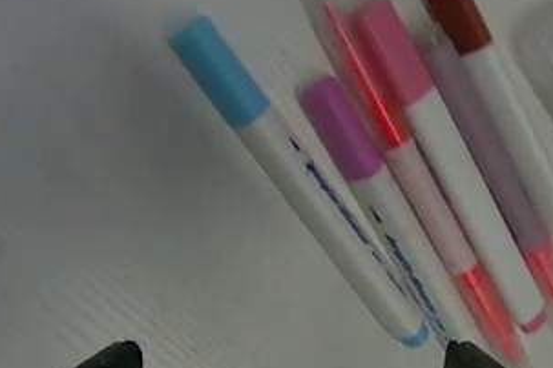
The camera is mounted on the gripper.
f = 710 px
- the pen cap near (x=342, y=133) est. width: 1.4cm
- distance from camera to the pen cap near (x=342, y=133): 20.8cm
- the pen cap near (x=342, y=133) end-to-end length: 3.1cm
